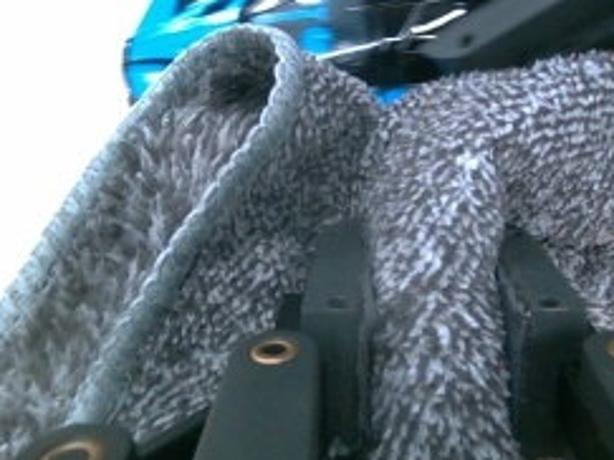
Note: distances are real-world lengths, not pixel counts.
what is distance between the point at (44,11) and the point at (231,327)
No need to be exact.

Approx. 5 inches

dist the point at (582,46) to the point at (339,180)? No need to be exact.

Approx. 2 inches

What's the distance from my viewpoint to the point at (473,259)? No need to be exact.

Approx. 3 inches

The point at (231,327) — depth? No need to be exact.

Approx. 3 inches

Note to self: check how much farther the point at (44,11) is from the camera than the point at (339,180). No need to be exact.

Approx. 3 inches

